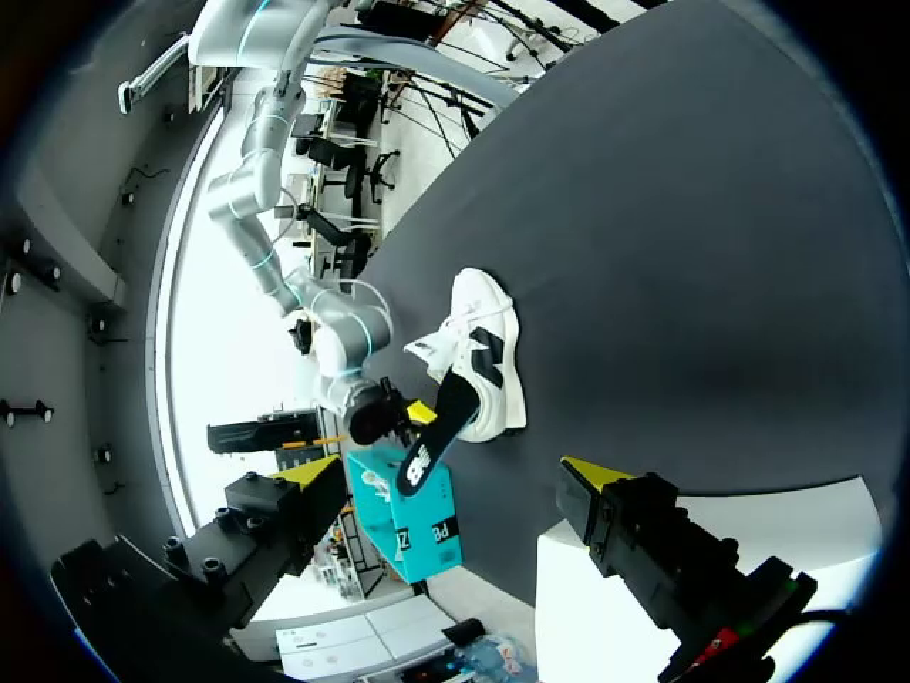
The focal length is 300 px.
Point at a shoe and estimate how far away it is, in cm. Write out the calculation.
Position in the image: (481, 323)
Edges: (470, 267), (497, 436)
Apparent span = √((497 - 470)² + (436 - 267)²) = 171 px
Real span ≈ 27.9 cm
Distance from the camera = focal length × real span / apparent span = 300 × 27.9 / 171 = 48.9 cm
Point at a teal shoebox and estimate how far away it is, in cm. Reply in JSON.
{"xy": [413, 530], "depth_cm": 58.5}
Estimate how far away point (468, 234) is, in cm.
56.9
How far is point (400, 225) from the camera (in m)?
0.84
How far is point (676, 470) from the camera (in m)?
0.26
